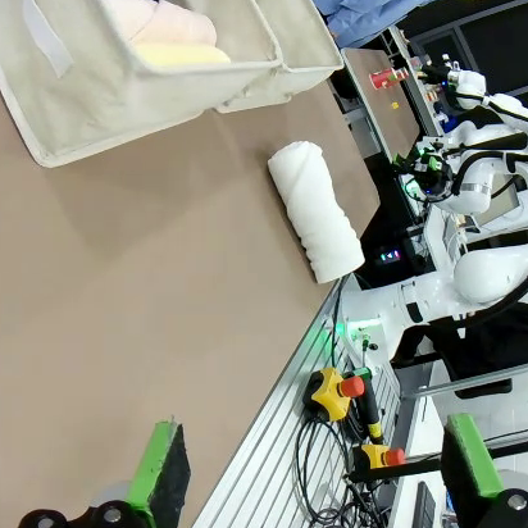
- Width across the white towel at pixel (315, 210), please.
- around 7.3 centimeters
